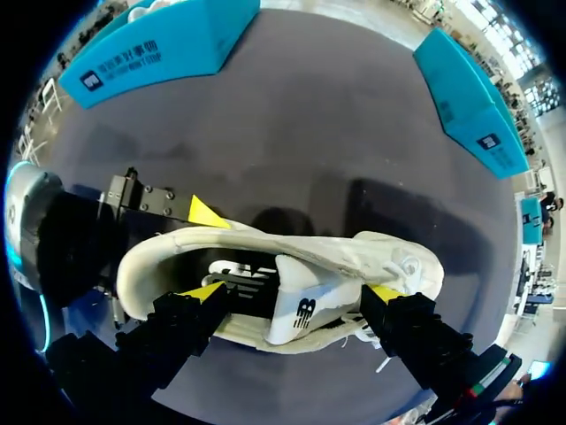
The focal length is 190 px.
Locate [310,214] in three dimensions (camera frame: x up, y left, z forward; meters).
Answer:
(0.003, -0.016, 0.193)

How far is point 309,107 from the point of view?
8.15 inches

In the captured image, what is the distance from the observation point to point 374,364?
7.40 inches

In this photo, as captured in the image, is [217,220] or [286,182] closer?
[217,220]

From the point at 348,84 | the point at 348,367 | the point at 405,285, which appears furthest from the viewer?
the point at 348,84

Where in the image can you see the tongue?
(296, 310)

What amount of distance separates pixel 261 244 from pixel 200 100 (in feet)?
0.71

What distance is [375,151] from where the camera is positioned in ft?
0.71

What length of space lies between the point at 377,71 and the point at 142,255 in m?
0.41

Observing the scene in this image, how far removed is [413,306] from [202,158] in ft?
0.73

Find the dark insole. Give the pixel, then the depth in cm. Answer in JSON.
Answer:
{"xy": [240, 275], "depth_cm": 14.1}

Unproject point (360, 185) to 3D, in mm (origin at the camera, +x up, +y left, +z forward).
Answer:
(38, -76, 206)

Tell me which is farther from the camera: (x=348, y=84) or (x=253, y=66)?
(x=348, y=84)

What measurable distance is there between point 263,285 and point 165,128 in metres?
0.22

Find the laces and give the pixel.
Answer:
(402, 266)

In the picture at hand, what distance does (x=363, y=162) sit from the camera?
0.690 ft

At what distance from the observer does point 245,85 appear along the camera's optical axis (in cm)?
19.7

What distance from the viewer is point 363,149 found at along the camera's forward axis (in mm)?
213

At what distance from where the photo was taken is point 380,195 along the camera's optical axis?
210 mm

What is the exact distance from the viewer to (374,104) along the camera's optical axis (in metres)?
0.23
